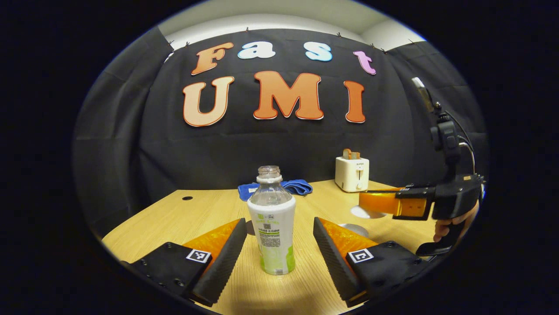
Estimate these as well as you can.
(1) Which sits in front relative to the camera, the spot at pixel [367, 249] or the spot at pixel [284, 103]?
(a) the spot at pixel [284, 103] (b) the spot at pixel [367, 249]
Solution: b
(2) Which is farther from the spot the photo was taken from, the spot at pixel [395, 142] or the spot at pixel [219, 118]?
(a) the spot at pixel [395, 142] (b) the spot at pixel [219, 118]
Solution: a
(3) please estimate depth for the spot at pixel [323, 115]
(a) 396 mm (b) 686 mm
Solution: b
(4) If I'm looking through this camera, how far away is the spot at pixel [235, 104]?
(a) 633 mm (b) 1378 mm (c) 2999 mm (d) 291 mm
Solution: a
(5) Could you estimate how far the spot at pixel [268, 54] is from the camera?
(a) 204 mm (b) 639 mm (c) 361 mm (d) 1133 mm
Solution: b
